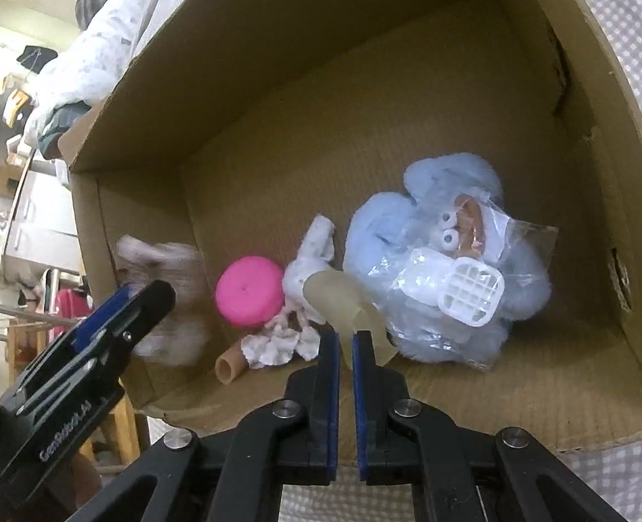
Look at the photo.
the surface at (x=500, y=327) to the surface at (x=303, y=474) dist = 97 millimetres
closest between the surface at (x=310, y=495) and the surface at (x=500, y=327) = the surface at (x=500, y=327)
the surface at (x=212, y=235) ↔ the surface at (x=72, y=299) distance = 2006 millimetres
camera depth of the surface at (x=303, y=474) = 68 millimetres
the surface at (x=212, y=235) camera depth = 270 millimetres
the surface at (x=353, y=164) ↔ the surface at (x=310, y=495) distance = 216 millimetres
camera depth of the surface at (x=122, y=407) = 1263 millimetres
